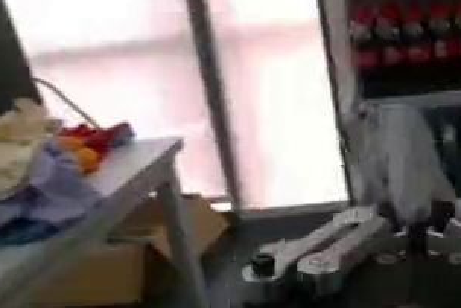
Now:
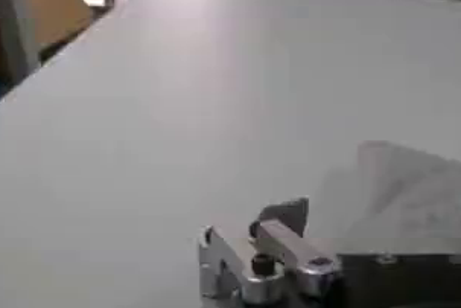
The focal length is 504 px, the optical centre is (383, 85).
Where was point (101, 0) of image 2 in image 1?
[229, 206]
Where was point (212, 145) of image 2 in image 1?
out of view
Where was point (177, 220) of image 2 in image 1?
out of view
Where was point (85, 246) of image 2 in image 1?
out of view
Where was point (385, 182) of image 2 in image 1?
out of view
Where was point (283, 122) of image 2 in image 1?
out of view
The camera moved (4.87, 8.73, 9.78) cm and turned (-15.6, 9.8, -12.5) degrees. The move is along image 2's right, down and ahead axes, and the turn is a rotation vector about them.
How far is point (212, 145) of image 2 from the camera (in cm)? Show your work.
In image 1: out of view, so can't triangulate
Estimated depth ≈ 30.2 cm
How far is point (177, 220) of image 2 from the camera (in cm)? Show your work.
In image 1: out of view, so can't triangulate
Estimated depth ≈ 24.8 cm
